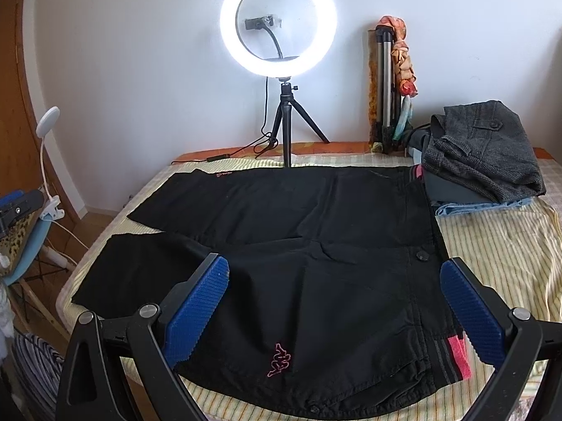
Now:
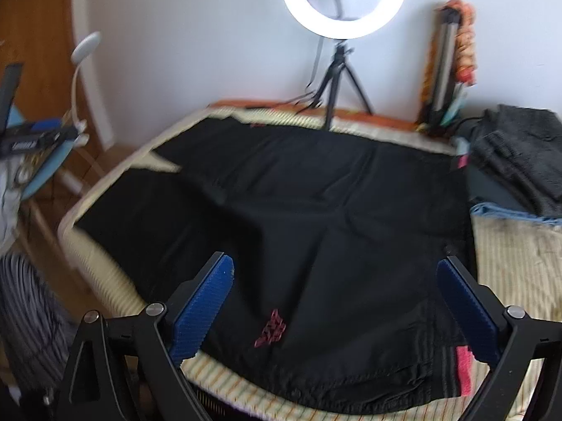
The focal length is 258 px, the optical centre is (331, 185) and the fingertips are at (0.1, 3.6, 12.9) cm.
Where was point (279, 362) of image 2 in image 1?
[293, 386]
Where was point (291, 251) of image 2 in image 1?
[280, 288]
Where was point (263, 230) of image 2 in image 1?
[250, 276]
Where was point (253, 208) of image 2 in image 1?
[237, 257]
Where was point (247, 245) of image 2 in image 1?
[240, 293]
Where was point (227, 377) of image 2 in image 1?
[251, 411]
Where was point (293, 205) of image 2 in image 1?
[272, 246]
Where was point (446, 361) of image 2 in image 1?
[441, 352]
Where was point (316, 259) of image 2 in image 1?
[303, 290]
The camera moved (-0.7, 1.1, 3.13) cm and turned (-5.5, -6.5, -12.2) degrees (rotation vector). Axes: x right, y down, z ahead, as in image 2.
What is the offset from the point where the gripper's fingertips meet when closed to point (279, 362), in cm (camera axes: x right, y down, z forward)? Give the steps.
Match in image 1: (293, 386)
Lens distortion: too large to triangulate
Estimated depth ≈ 18.3 cm
Right of the camera ≈ -4.6 cm
Down from the camera ≈ 15.5 cm
Offset = (right, down, depth) - fingertips = (-4.6, 15.5, 18.3) - (0.1, 3.6, 12.9) = (-4.7, 11.9, 5.4) cm
Between the fingers? no
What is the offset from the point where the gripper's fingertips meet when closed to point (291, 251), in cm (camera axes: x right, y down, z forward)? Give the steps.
Match in image 1: (280, 288)
Lens distortion: small
Corrected for the turn = (280, 288) rotated by (5.5, 6.5, 12.2) degrees = (294, 249)
Shift in x = 294 - 291 = 3 px, too small to triangulate
Estimated depth ≈ 27.5 cm
Right of the camera ≈ -4.4 cm
Down from the camera ≈ 7.3 cm
Offset = (right, down, depth) - fingertips = (-4.4, 7.3, 27.5) - (0.1, 3.6, 12.9) = (-4.5, 3.7, 14.6) cm
Between the fingers? no
